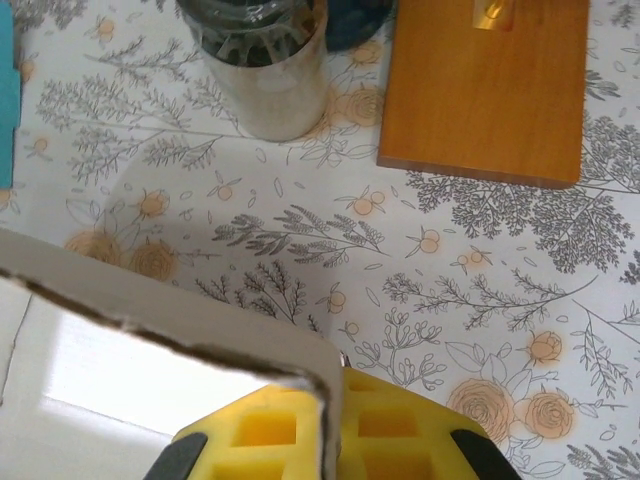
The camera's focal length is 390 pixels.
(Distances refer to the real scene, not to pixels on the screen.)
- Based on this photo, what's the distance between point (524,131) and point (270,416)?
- About 23.2 cm.
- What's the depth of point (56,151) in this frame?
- About 26.1 cm.
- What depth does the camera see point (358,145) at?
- About 25.5 cm.
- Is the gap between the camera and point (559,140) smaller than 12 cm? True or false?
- False.
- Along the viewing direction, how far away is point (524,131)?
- About 23.5 cm.
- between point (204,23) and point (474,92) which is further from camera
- Point (474,92).
